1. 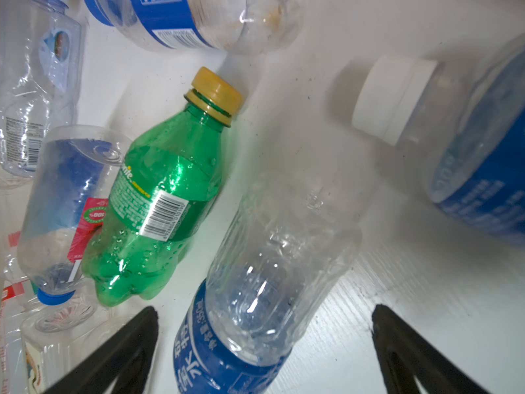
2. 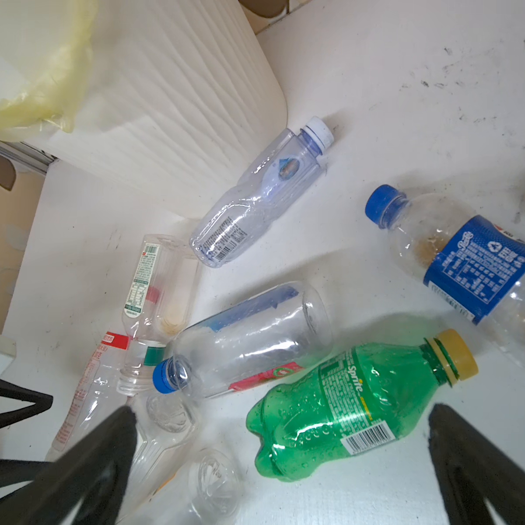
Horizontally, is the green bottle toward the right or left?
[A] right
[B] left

[A]

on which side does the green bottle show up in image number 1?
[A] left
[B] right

[A]

